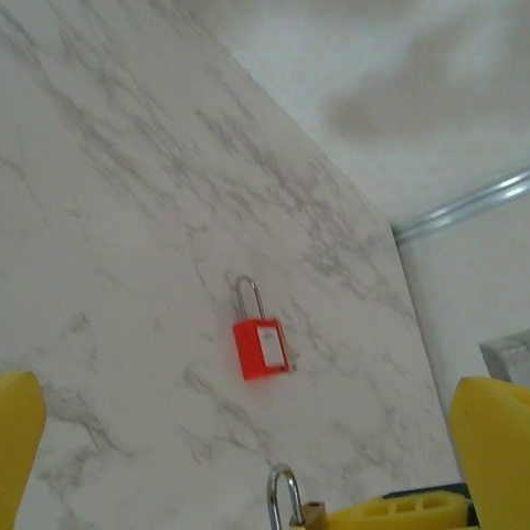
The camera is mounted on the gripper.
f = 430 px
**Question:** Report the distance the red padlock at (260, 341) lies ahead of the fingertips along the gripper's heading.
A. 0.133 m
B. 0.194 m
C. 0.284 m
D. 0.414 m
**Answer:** B.

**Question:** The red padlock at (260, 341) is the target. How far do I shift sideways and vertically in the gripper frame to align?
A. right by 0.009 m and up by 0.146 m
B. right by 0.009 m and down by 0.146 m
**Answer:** B.

